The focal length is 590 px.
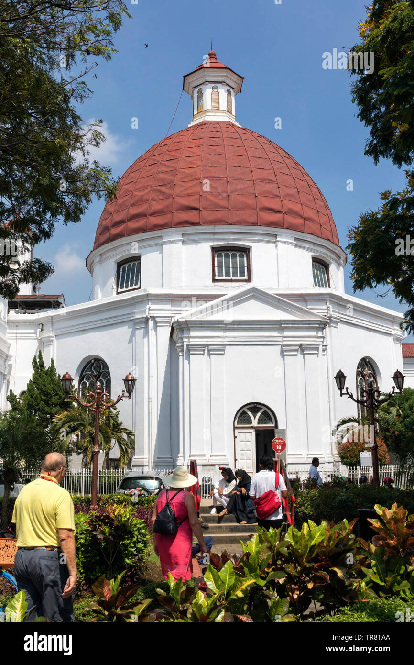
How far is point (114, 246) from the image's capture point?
85.8 feet

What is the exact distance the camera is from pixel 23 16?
27.9ft

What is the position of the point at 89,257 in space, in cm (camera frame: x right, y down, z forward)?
(-572, -365, 2853)

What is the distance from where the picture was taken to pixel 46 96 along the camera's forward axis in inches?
379

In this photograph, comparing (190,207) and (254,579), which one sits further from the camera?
(190,207)

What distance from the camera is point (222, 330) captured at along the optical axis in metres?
20.2

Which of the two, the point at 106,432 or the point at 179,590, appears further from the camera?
the point at 106,432

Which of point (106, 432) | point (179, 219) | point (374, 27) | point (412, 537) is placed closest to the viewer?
point (412, 537)

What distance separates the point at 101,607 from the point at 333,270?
81.7 feet

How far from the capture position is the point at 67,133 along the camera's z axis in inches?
404

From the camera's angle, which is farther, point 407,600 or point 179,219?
point 179,219

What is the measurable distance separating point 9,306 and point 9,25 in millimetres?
28385

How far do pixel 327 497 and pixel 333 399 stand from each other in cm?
1121

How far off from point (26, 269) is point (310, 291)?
13.6 meters

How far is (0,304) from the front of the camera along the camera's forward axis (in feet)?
90.8

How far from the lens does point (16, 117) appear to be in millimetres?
9641

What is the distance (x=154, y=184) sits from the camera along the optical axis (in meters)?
26.0

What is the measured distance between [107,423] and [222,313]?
5.70 metres

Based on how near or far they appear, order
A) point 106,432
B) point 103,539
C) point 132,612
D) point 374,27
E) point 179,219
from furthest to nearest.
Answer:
point 179,219 > point 106,432 > point 374,27 > point 103,539 > point 132,612

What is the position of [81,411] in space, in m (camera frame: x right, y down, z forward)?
(-4.48, 2.82, 21.08)

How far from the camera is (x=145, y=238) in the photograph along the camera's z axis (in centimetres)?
2509

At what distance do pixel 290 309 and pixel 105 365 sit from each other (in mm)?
8752
